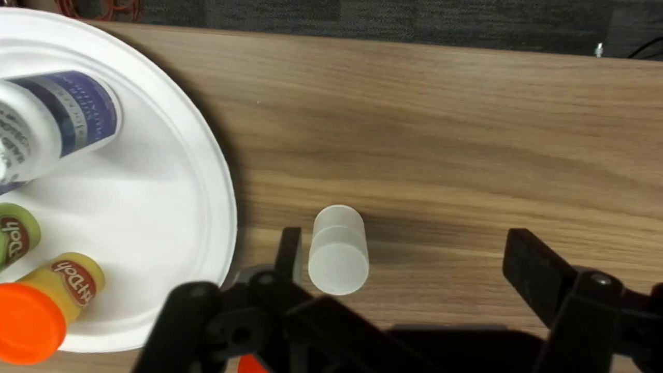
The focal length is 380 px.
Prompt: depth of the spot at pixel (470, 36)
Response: 120.4 cm

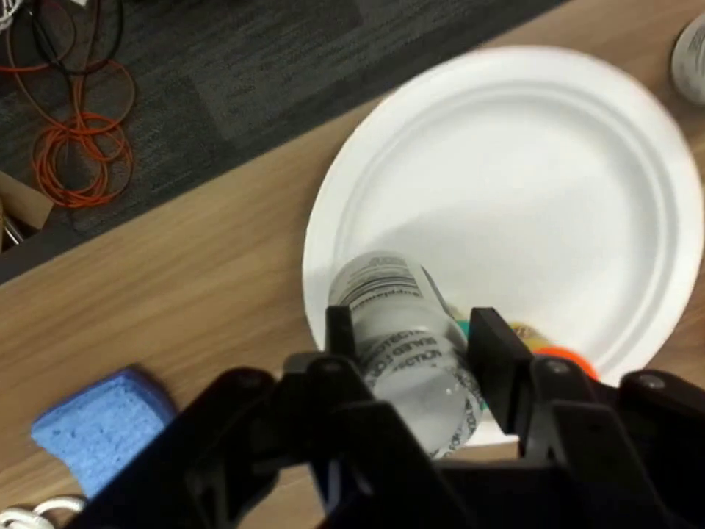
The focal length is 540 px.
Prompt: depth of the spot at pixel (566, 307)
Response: 33.0 cm

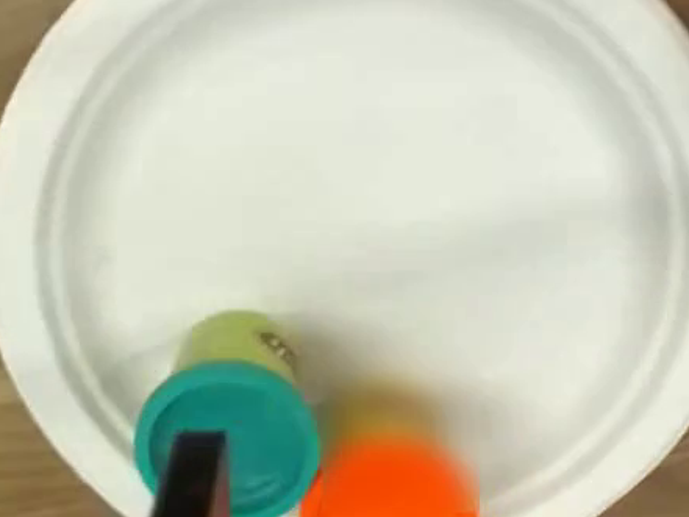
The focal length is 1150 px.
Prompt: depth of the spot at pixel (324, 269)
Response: 34.8 cm

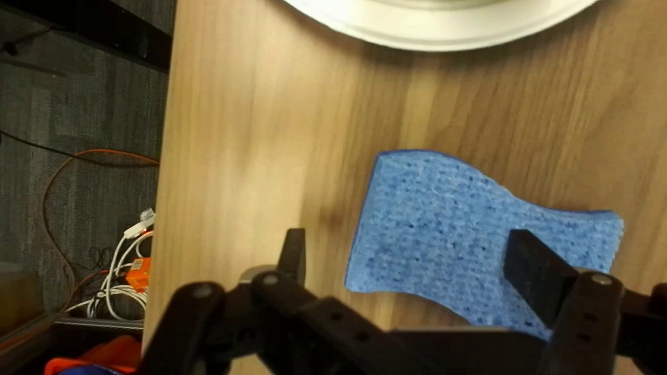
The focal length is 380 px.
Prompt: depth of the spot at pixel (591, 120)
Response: 18.0 cm

